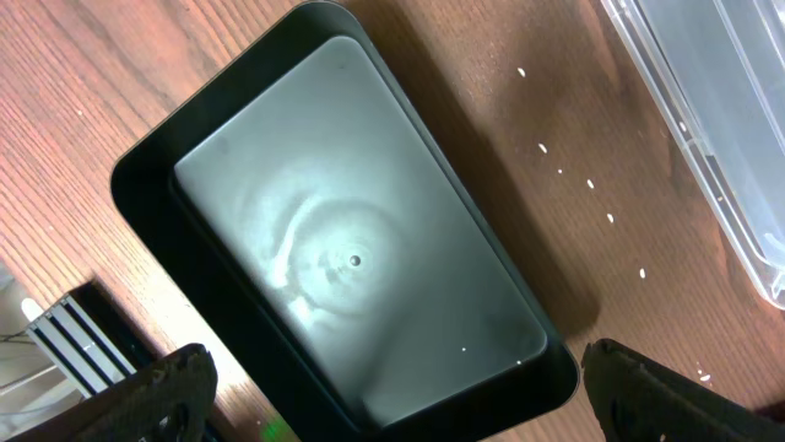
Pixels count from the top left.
Question: if the hand moves 8 cm straight ahead, does it still fall short of the black tray @ <296, 204>
(Y/N)
Answer: Y

Question: Checking alignment with the black tray @ <296, 204>: does the arm go left or right?
Answer: left

